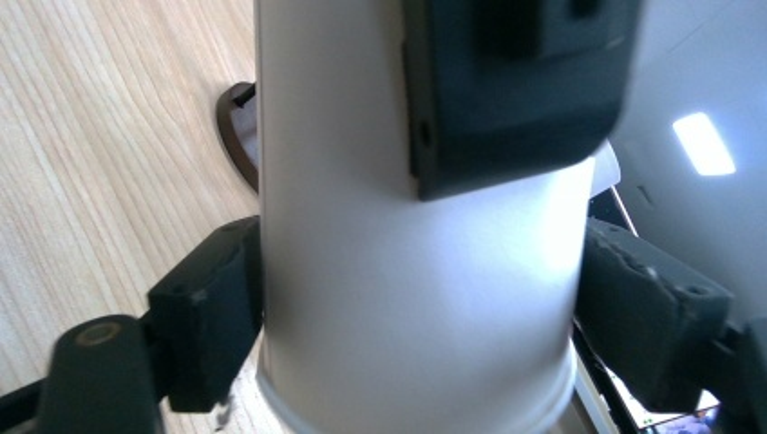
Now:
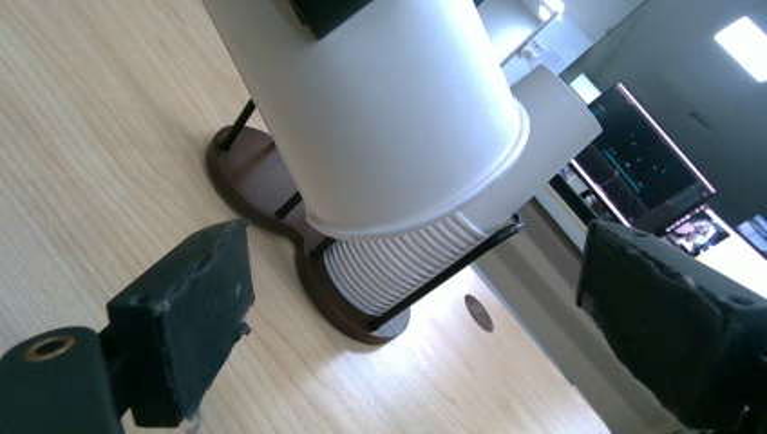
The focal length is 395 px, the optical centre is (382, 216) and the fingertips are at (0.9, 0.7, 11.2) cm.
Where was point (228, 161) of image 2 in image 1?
[240, 118]
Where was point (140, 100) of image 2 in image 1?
[160, 29]
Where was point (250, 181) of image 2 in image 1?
[255, 144]
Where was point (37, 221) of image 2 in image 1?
[33, 127]
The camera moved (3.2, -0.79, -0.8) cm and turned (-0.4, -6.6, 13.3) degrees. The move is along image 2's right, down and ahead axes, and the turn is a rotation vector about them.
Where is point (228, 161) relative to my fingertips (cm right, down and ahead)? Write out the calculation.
Same point in image 1: (240, 118)
Lens distortion: small
Corrected for the turn = (240, 118) rotated by (0.4, 6.6, -13.3) degrees = (271, 148)
Disparity in x = 271 - 228 = 43 px
Pixels from centre = 271 - 382 = -111 px
Depth = (focal length * move right - pixels from centre * move ahead) / disparity = (395 * 3.2 - (-111) * (-0.8)) / 43 = (1264 - 88.8) / 43 = 1175.2 / 43 = 27.3 cm
Right of the camera = (x - centre x) * depth / focal length = (228 - 382) * 27.3 / 395 = -10.6 cm
Down from the camera = (y - centre y) * depth / focal length = (161 - 216) * 27.3 / 395 = -3.8 cm
Offset = (right, down, depth) - fingertips = (-10.6, -3.8, 27.3) - (0.9, 0.7, 11.2) = (-11.5, -4.5, 16.1) cm
Between the fingers? no
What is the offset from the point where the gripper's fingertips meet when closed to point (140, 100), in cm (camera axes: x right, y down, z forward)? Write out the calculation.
Same point in image 1: (160, 29)
Lens distortion: small
Corrected for the turn = (160, 29) rotated by (0.4, 6.6, -13.3) degrees = (181, 85)
Disparity in x = 181 - 140 = 41 px
Pixels from centre = 181 - 382 = -201 px
Depth = (focal length * move right - pixels from centre * move ahead) / disparity = (395 * 3.2 - (-201) * (-0.8)) / 41 = (1264 - 160.8) / 41 = 1103.2 / 41 = 26.9 cm
Right of the camera ≈ -16.7 cm
Down from the camera ≈ -8.0 cm
Offset = (right, down, depth) - fingertips = (-16.7, -8.0, 26.9) - (0.9, 0.7, 11.2) = (-17.6, -8.7, 15.7) cm
Between the fingers? no
